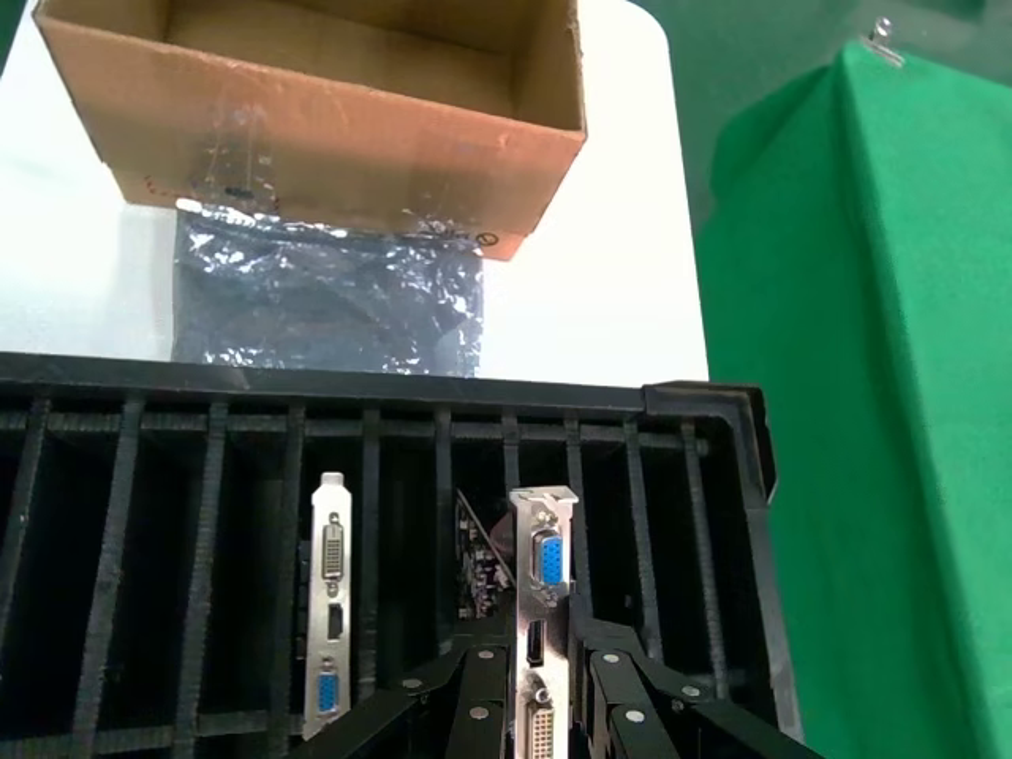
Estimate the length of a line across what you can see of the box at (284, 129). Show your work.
True span: about 31.5 cm
Edges: (87, 129), (584, 129)
Apparent span = 584 - 87 = 497 px
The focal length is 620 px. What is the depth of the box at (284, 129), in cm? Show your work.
Depth = focal length * true span / apparent span = 620 * 31.5 / 497 = 39.3 cm
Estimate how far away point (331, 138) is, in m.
0.393
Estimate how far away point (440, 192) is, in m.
0.445
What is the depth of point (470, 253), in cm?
50.7
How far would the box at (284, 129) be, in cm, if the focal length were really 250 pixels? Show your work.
Depth = focal length * true span / apparent span = 250 * 31.5 / 497 = 15.8 cm
